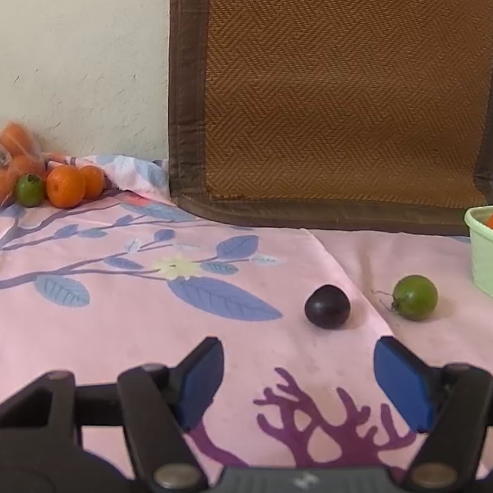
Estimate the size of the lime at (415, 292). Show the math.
True size ≈ 2.9 cm
Endpoints: (415, 275), (415, 320)
Size in the image = 320 - 275 = 45 px
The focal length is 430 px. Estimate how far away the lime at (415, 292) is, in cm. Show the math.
Distance = focal length · true size / size in the image = 430 · 2.9 / 45 = 27.7 cm
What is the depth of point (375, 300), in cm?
28.1
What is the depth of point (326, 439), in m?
0.17
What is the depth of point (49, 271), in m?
0.24
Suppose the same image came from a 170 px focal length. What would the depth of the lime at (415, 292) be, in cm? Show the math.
Distance = focal length · true size / size in the image = 170 · 2.9 / 45 = 11.0 cm
